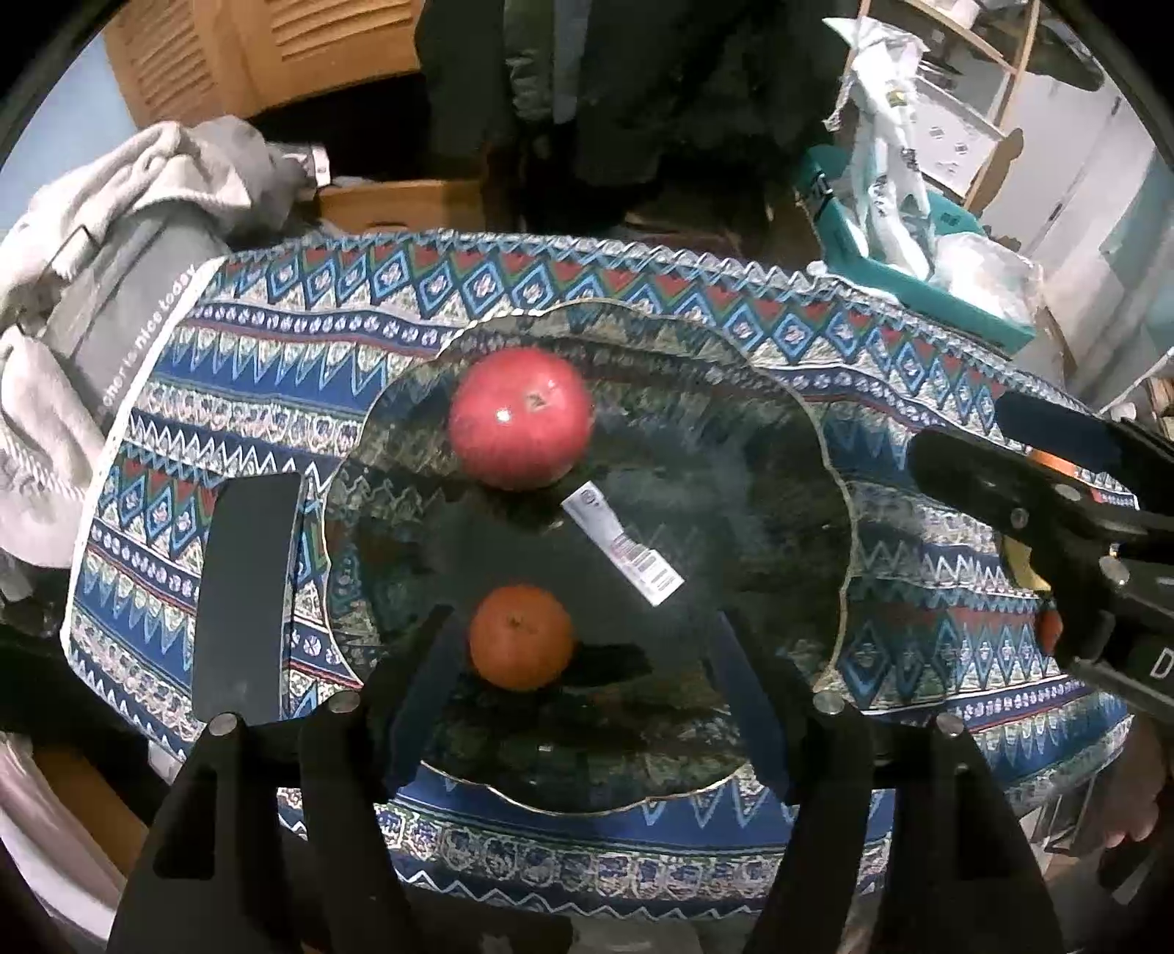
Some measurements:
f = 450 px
Input: Would the red apple turn out too wide for fingers spreading to 40 millimeters? True or false?
Output: true
Input: Tell me whether the red apple needs to go down or up in the image to reach the orange at (521, 638).
Output: down
Input: how far and which way, in camera directions (left/right, up/down, forward/back), is the white barcode label at (624, 547) from the orange at (521, 638)?
Output: 46 millimeters to the right / 31 millimeters up / 57 millimeters forward
